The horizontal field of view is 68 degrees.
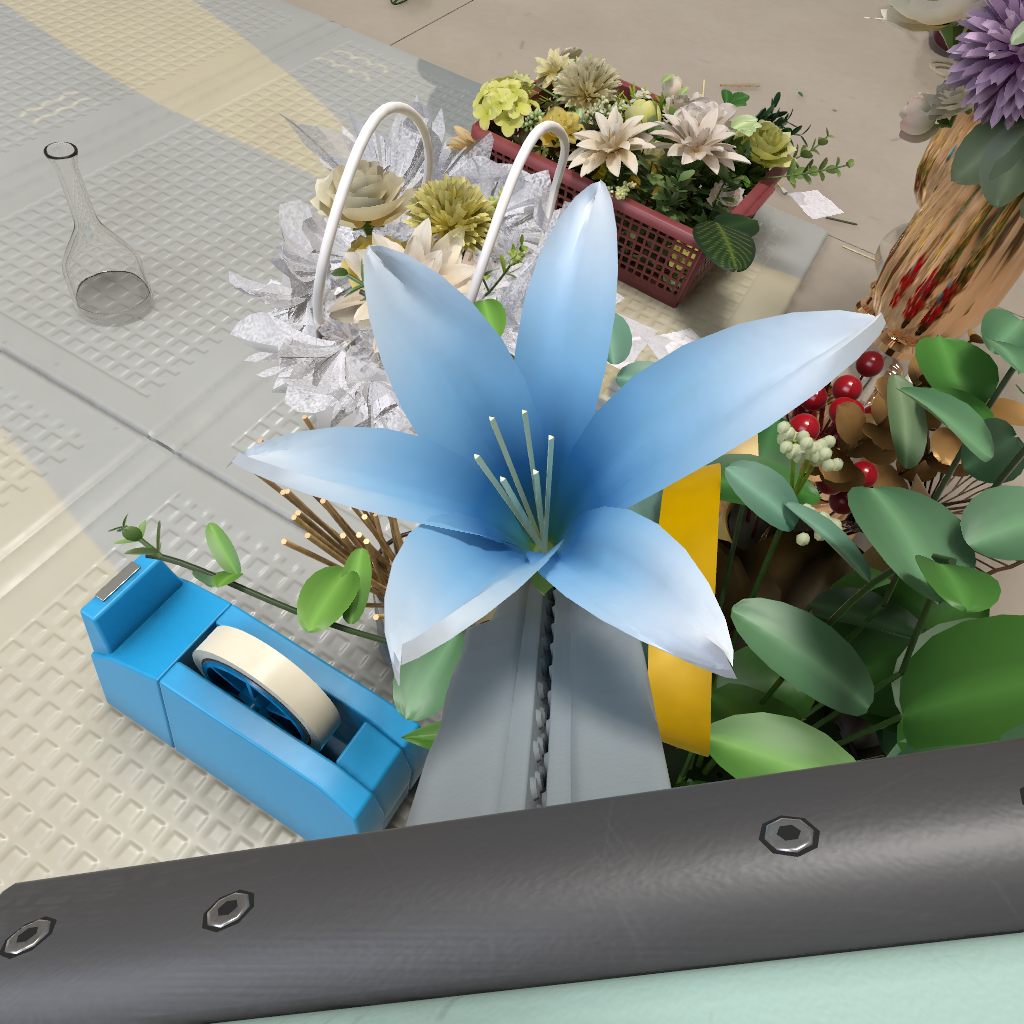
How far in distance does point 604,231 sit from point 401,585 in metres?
0.07

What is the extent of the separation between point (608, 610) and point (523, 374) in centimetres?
5.2

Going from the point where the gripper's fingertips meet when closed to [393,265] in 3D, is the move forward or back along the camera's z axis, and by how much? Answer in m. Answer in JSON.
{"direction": "back", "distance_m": 0.066}

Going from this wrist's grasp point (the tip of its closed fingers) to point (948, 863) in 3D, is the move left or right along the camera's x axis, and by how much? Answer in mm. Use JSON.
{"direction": "right", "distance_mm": 20}

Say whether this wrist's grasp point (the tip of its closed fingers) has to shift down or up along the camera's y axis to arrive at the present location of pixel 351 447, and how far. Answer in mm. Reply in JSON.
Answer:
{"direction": "up", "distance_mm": 30}

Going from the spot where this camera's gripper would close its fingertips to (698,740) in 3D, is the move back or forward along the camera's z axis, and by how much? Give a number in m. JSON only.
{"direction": "forward", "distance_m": 0.074}

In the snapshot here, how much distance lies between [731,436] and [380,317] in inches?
2.15

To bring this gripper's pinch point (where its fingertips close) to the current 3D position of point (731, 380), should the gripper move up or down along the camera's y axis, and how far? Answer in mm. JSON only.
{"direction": "up", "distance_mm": 39}

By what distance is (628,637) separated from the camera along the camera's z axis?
0.417ft

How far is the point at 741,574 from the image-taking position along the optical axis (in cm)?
41.8

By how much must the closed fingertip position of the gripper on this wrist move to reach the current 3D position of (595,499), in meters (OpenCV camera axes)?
(0.002, -0.023, -0.054)

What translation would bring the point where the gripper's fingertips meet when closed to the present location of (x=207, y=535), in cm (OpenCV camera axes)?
(-12.9, -1.2, 10.3)

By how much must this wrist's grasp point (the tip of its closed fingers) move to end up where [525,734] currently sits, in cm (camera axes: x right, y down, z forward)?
(-1.0, 1.1, -7.7)

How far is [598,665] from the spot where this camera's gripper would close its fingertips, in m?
0.07

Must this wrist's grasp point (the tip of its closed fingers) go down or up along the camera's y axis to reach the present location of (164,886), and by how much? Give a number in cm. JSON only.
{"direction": "down", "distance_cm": 1.7}

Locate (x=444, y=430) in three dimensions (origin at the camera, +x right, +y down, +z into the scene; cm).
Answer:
(-1.1, -1.4, 12.6)

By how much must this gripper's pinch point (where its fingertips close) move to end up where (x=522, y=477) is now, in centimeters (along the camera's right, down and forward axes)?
(-1.0, -2.7, -4.3)

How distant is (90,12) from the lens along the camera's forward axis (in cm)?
103.3

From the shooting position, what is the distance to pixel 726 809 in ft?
0.22

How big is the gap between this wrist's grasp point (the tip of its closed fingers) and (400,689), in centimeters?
13.3
